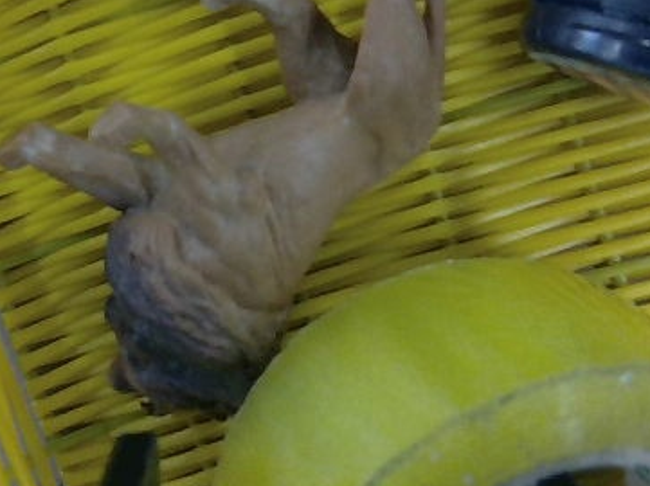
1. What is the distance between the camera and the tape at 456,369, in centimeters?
Around 13.7 cm.
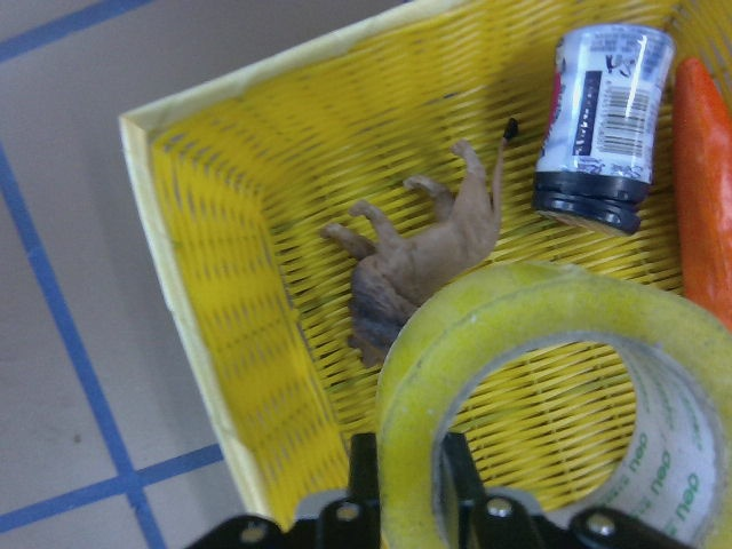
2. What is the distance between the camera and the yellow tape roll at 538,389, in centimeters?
Around 27.6 cm.
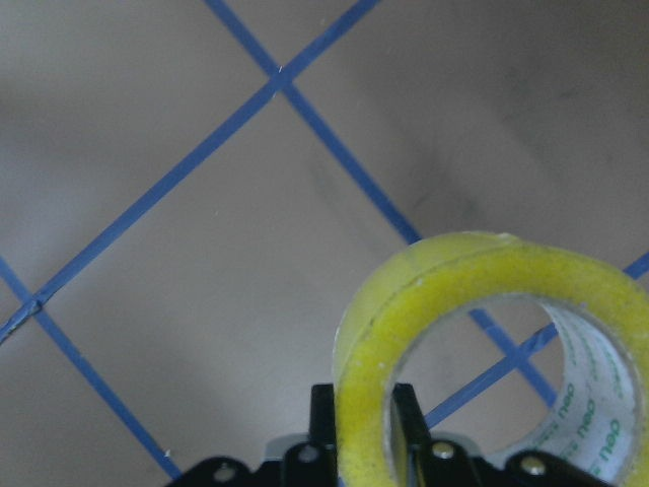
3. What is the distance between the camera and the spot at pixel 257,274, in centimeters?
Around 32.1 cm.
